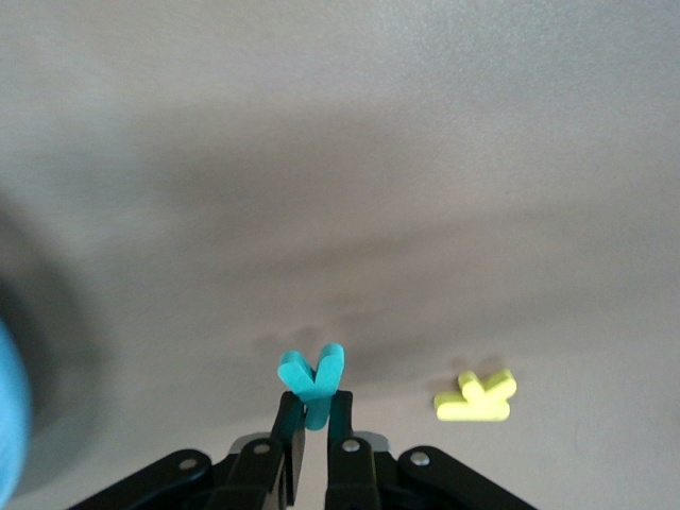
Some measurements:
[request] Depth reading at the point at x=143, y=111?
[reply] ~139 mm
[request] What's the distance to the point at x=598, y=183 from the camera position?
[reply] ~153 mm
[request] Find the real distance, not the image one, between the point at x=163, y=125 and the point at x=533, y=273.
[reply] ~151 mm
